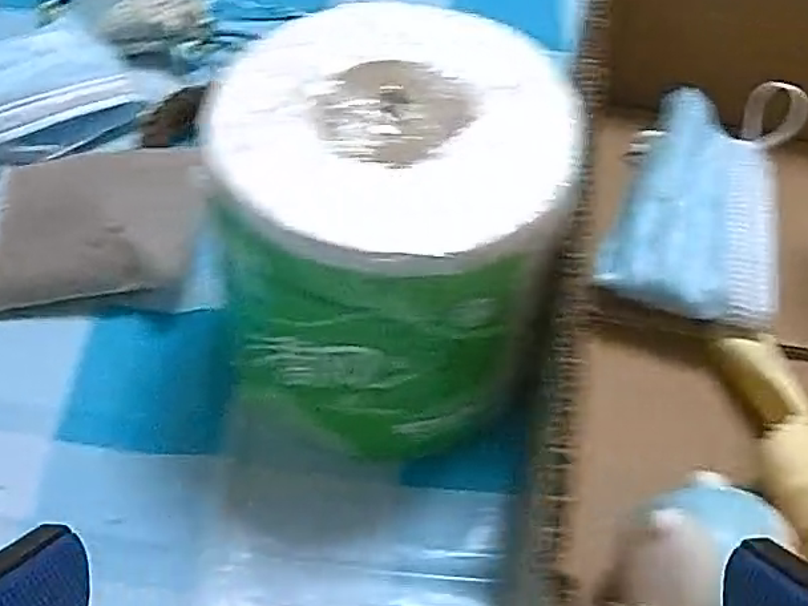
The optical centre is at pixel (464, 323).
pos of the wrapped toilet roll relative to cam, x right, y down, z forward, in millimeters [-5, -21, 234]
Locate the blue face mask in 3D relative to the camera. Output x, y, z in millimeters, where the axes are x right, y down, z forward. [92, -27, 311]
